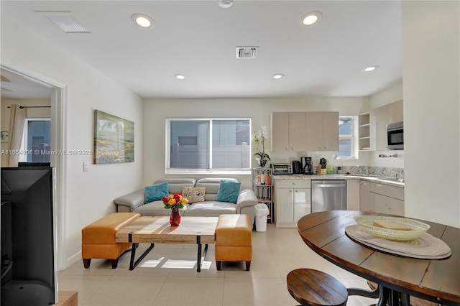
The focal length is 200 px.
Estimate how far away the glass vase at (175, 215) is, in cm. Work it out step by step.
Endpoints: (175, 206), (175, 226)
Actual span ≈ 26.0 cm
Span in the image = 226 − 206 = 20 px
Distance = focal length × actual span ÷ span in the image = 200 × 26.0 ÷ 20 = 260.0 cm
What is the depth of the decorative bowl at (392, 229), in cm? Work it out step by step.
Endpoints: (354, 219), (430, 227)
Actual span ≈ 37.6 cm
Span in the image = √((430 − 354)² + (227 − 219)²) = 76 px
Distance = focal length × actual span ÷ span in the image = 200 × 37.6 ÷ 76 = 98.9 cm
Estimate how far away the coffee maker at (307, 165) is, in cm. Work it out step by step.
Endpoints: (306, 156), (307, 174)
Actual span ≈ 37.2 cm
Span in the image = √((307 − 306)² + (174 − 156)²) = 18 px
Distance = focal length × actual span ÷ span in the image = 200 × 37.2 ÷ 18 = 413.3 cm
